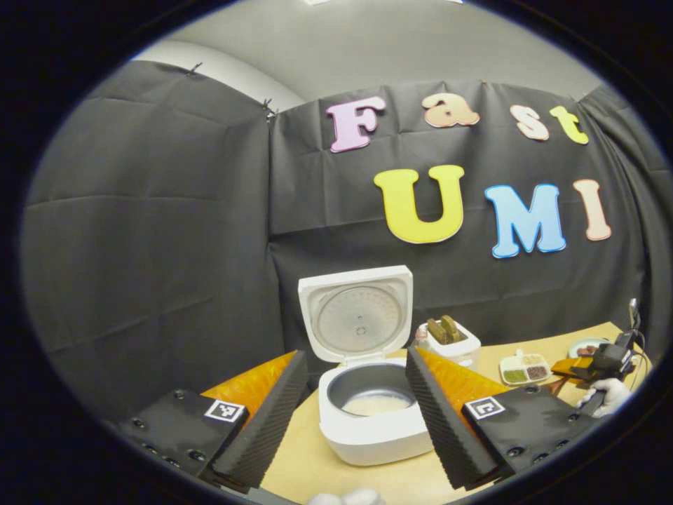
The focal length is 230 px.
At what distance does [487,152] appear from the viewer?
2.259 ft

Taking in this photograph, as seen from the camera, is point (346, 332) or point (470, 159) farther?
point (470, 159)

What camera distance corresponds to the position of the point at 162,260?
59.1 cm

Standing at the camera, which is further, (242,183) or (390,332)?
(242,183)

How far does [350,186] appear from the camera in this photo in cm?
92.6

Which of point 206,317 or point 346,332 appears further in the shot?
point 206,317

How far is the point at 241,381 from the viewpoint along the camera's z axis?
0.097 metres

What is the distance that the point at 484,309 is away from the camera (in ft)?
2.453

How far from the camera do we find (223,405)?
67 mm

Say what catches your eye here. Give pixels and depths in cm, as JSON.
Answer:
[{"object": "open white rice cooker", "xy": [369, 420], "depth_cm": 29.1}]

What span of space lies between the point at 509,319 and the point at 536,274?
0.251 meters

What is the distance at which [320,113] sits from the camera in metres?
0.995

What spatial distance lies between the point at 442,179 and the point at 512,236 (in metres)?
0.388

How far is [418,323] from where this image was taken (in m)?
0.845

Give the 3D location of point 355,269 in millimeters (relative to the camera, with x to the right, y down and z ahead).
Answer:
(78, 82, 932)

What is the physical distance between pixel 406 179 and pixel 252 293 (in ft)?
2.767

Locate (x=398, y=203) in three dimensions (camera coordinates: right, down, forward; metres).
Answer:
(0.245, -0.222, 0.846)

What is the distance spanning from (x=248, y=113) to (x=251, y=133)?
0.171 m
